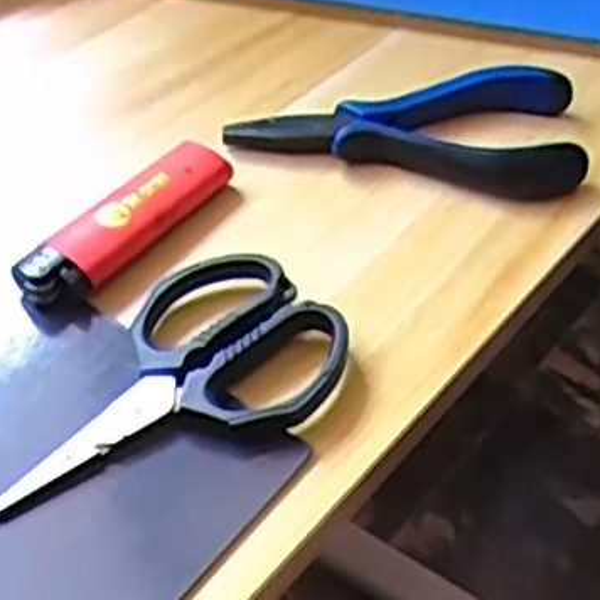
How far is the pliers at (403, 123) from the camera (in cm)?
35.9
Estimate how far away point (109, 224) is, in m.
0.311
